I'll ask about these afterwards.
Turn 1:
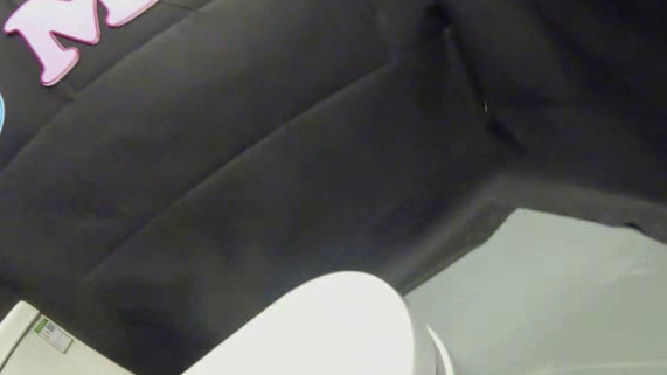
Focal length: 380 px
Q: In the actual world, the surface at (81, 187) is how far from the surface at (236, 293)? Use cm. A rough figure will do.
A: 48
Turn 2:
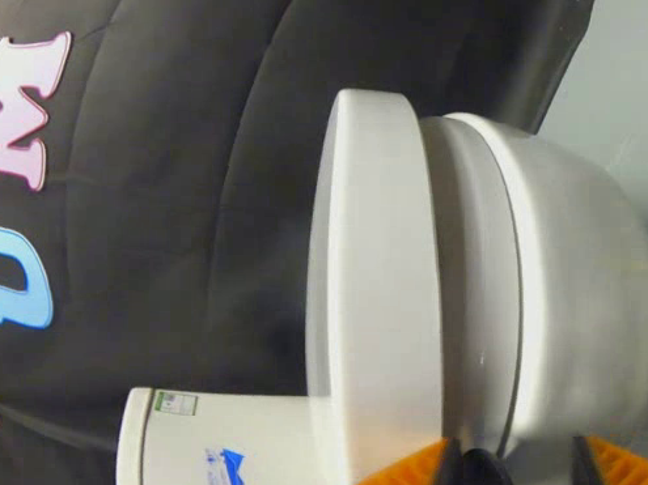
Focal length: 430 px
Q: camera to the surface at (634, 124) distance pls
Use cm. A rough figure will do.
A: 41
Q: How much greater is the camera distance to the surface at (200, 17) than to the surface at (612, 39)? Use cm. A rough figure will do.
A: 17
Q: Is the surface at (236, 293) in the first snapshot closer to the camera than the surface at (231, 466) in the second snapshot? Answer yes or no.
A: no
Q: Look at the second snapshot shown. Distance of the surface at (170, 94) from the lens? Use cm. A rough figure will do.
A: 71
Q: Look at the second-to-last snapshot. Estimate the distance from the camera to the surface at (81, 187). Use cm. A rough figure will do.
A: 72
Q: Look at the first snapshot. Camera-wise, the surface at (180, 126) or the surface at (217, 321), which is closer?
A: surface at (180, 126)
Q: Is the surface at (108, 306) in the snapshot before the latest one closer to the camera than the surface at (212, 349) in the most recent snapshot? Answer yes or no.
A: yes
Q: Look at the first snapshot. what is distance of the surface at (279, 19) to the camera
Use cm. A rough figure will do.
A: 73
